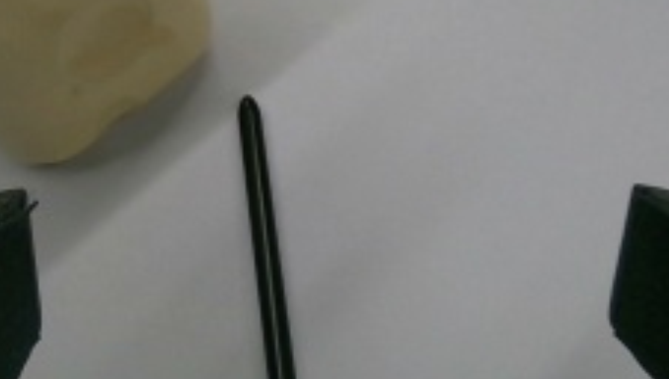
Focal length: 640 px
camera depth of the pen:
18.5 cm
